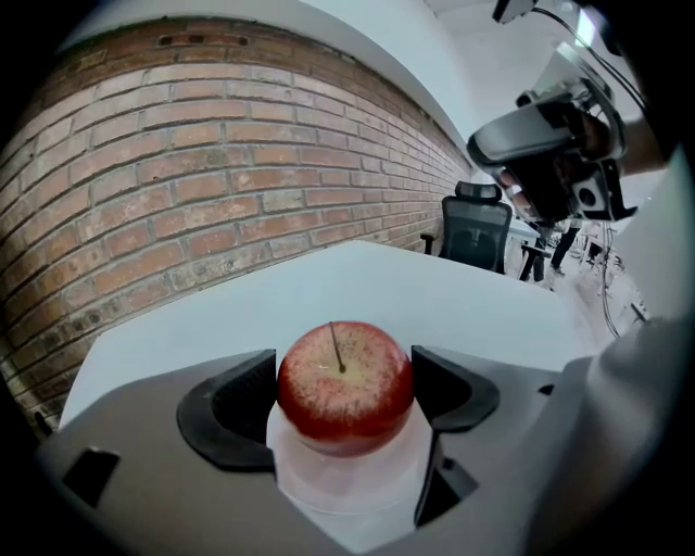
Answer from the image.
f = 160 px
I'd like to know the distance between the brick wall at (217, 185) and the red apple at (344, 386). 41.0cm.
I'd like to know the distance between the point at (303, 263) and the point at (274, 191). 19.1cm.
I'd like to know the distance between the point at (407, 402) and the point at (443, 364). 3.0cm.
I'd like to know the distance between the point at (199, 318) and the point at (483, 196). 152.6cm.
i need the depth for the brick wall at (217, 185) 26.3cm.
